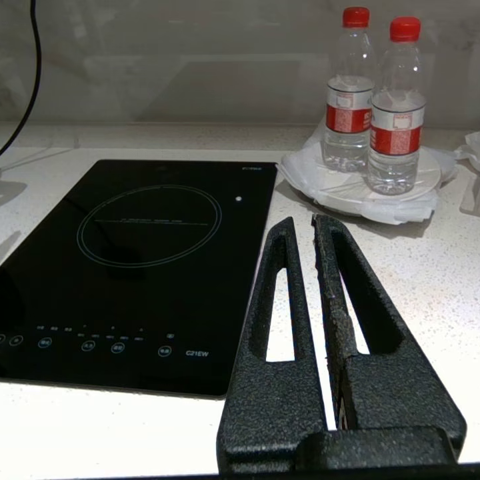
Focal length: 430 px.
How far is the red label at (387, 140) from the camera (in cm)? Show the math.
Physical size ≈ 5.6 cm
Edge pixels: (370, 140), (419, 141)
Size in pixels = √((419 − 370)² + (141 − 140)²) = 49 px
Distance = focal length × physical size / size in pixels = 430 × 5.6 / 49 = 49.1 cm
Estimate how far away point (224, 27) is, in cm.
62.4
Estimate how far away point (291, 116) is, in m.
0.70
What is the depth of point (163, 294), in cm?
45.4
